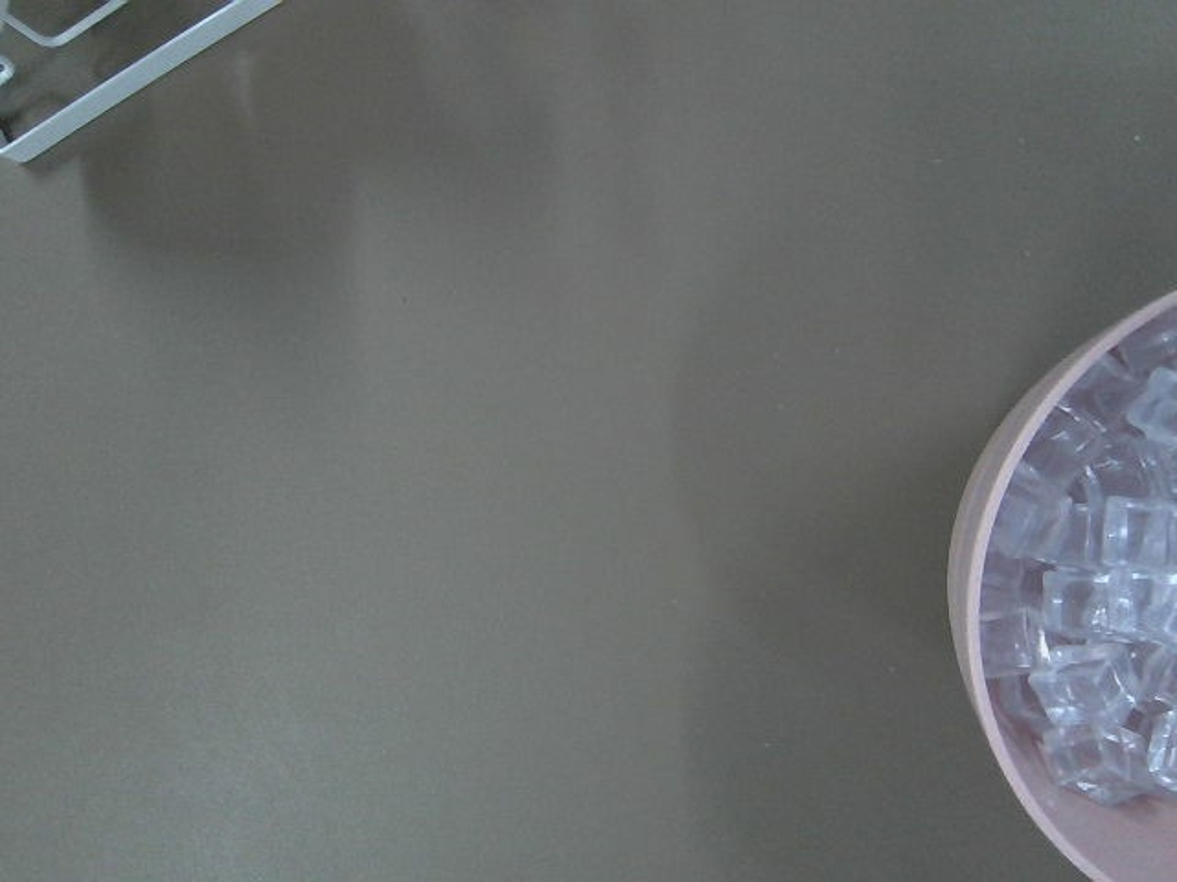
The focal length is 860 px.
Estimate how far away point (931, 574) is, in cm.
34.1
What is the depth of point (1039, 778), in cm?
27.9
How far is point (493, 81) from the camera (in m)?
0.339
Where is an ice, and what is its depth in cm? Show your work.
Position in the image: (1097, 761)
Endpoints: (1049, 770), (1146, 758)
Size in the image = sqrt((1146 - 1049)**2 + (770 - 758)**2) = 98 px
True size ~ 3.4 cm
Distance = focal length * true size / size in the image = 860 * 3.4 / 98 = 29.8 cm
